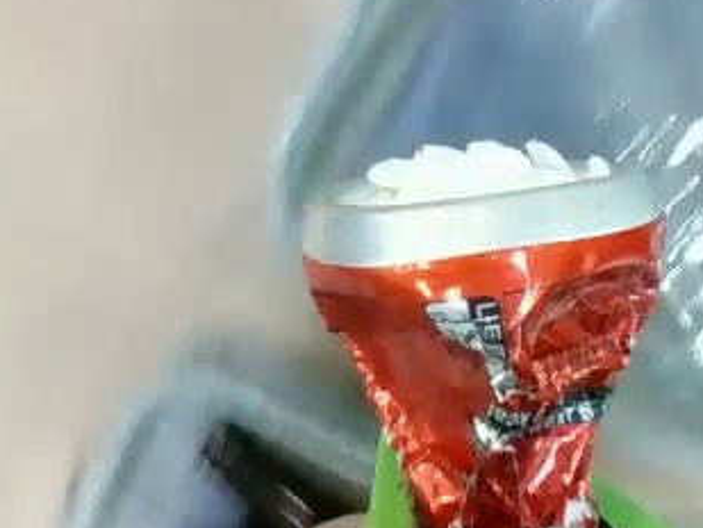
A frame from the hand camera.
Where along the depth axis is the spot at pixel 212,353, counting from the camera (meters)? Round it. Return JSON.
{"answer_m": 0.36}
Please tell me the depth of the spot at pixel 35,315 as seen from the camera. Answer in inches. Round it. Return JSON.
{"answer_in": 14}
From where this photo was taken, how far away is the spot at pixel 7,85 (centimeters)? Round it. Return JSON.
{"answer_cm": 35}
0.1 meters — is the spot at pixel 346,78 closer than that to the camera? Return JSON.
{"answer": false}
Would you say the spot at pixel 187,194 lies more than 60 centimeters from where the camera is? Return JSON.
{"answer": false}
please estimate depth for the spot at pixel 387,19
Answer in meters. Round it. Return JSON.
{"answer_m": 0.33}
